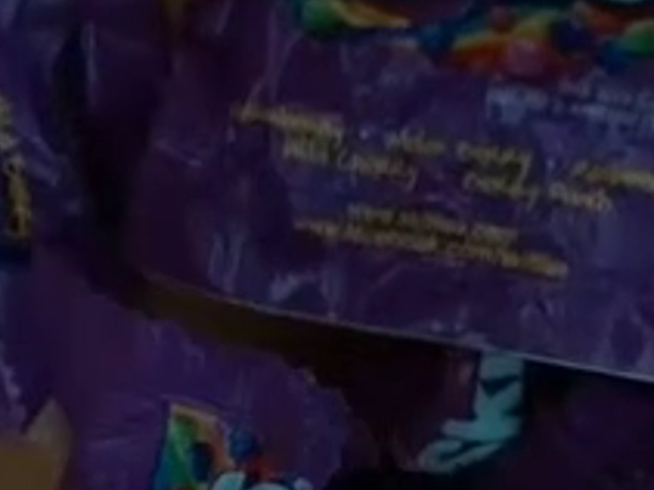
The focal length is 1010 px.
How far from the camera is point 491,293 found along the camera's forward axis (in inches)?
5.00

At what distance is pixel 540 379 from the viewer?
0.454ft

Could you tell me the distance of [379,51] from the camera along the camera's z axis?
126mm

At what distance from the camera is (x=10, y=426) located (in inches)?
5.71

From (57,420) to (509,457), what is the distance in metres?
0.07

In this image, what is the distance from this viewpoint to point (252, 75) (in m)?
0.13

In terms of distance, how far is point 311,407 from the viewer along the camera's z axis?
0.12 metres

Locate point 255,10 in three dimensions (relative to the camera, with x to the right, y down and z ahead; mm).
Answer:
(-9, -28, 126)

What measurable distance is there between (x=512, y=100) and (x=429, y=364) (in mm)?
36

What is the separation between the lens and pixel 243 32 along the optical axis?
12.6 cm

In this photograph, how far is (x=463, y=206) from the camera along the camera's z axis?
127 millimetres

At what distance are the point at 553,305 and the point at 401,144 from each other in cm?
2.7

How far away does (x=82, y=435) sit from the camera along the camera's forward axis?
123 millimetres

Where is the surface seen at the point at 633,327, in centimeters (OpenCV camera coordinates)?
(3.8, 1.0, 12.6)

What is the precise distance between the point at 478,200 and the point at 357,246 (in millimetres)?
16

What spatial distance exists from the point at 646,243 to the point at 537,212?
0.01m

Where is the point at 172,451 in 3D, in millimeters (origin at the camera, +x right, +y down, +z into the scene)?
(-19, 25, 119)
